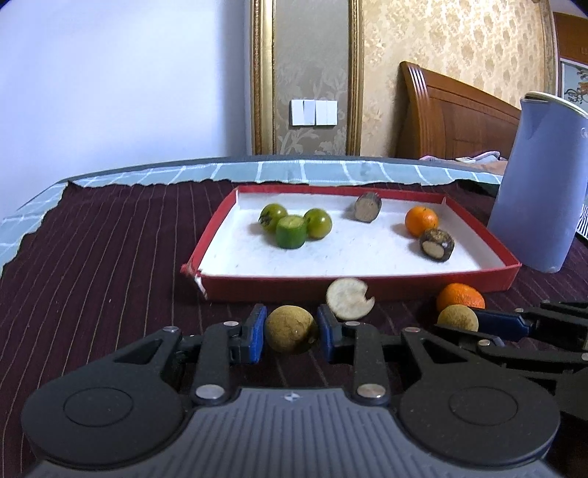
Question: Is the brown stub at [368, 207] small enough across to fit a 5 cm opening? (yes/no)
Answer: Yes

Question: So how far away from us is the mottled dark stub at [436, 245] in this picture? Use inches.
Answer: 11 in

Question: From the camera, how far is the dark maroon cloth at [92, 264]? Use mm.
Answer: 266 mm

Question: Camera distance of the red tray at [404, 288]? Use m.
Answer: 0.21 m

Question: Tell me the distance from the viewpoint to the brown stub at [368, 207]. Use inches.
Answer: 13 in

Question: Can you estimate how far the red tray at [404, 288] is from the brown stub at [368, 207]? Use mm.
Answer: 152 mm

